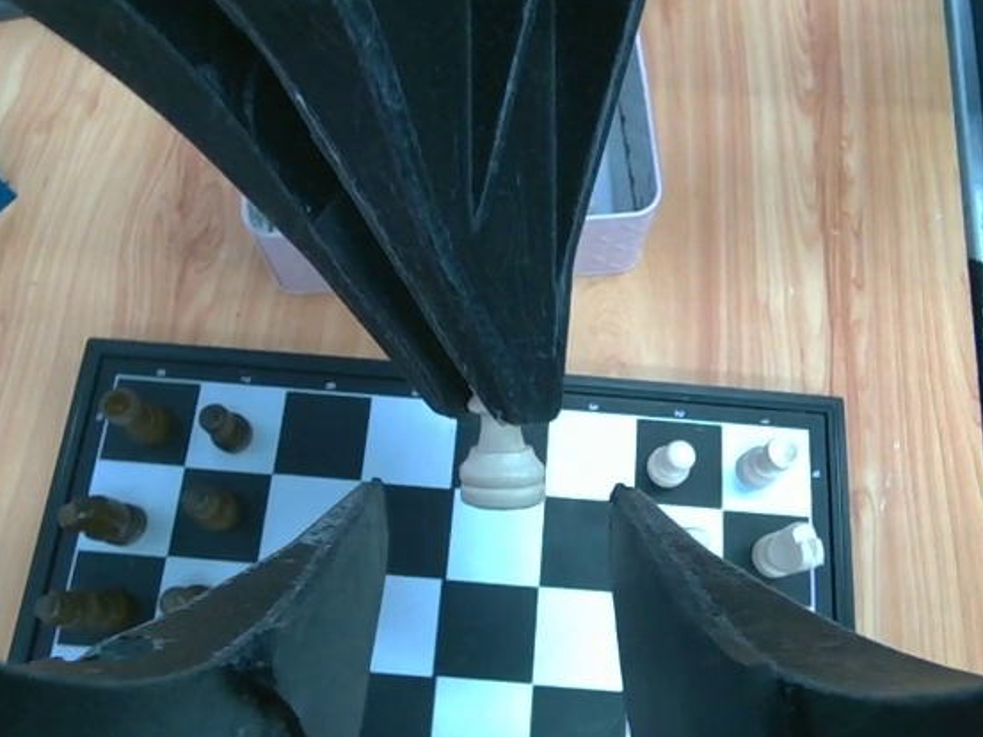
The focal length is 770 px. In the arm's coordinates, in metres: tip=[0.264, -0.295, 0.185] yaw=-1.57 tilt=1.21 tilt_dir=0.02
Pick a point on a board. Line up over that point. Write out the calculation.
Board: at (495, 729)
Spot straight below the gripper: (499, 501)
Error right in the picture ~ -0.006 m
Error up in the picture ~ -0.052 m
Picture right, in the arm's axes = (cos(yaw), sin(yaw)) = (cos(-1.57), sin(-1.57)) = (0.001, -1.000)
Picture up, in the arm's axes = (-sin(yaw), cos(yaw)) = (1.000, 0.001)
Move = error right * picture right + error up * picture up = -0.006 * (0.001, -1.000) + (-0.052) * (1.000, 0.001) = (-0.052, 0.006) m
Target = tip + move = (0.264, -0.295) + (-0.052, 0.006) = (0.212, -0.289) m
Length of the move = sqrt((-0.052)**2 + 0.006**2) = 0.052 m
Lined up before moving (within 0.02 m)? 0.052 >= 0.02, so no
